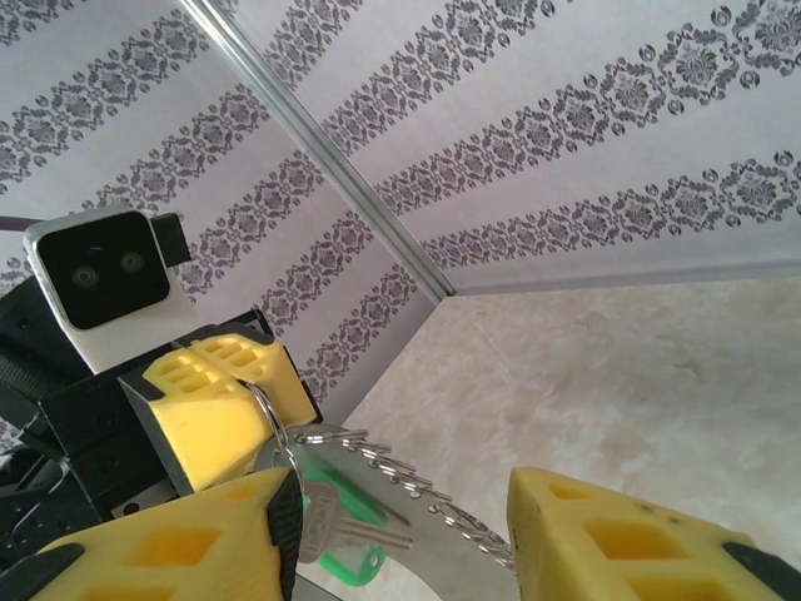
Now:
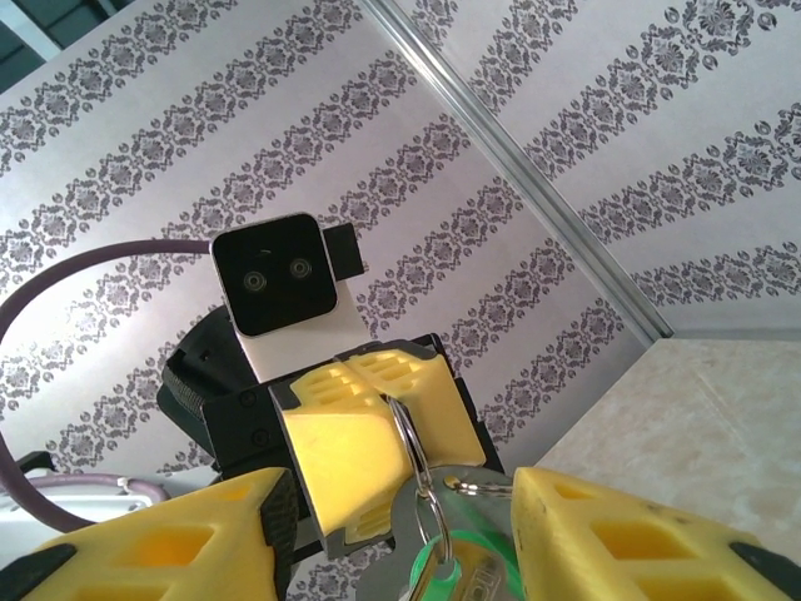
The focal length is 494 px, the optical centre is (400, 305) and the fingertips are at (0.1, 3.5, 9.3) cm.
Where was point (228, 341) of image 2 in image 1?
[43, 315]
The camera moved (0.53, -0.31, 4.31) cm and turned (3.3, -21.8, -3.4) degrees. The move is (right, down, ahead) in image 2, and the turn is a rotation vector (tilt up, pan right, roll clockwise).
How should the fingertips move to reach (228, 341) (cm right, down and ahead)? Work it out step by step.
In image 1: (43, 315)
Lens distortion: too large to triangulate
Estimated depth ≈ 25.9 cm
Right of the camera = (x − centre x) × depth / focal length = (228 − 400) × 25.9 / 494 = -9.0 cm
Down from the camera = (y − centre y) × depth / focal length = (341 − 305) × 25.9 / 494 = 1.9 cm
From the fingertips = (right, down, depth) − fingertips = (-9.0, 1.9, 25.9) − (0.1, 3.5, 9.3) = (-9.1, -1.6, 16.6) cm
Between the fingers? no
